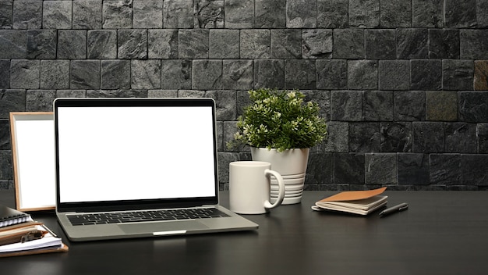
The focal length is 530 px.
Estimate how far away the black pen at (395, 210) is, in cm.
120.6
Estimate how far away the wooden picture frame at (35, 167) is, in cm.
115.8
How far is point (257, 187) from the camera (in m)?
1.168
